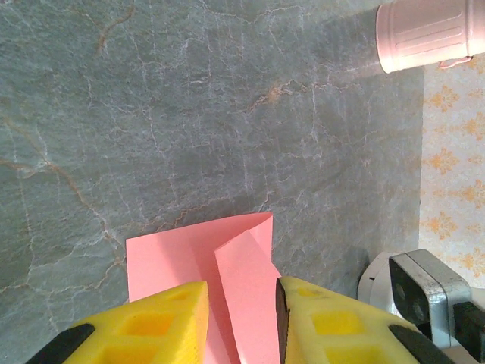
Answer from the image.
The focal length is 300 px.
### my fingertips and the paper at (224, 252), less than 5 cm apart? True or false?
False.

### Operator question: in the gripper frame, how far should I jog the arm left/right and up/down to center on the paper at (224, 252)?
Left by 1.1 cm and down by 4.4 cm.

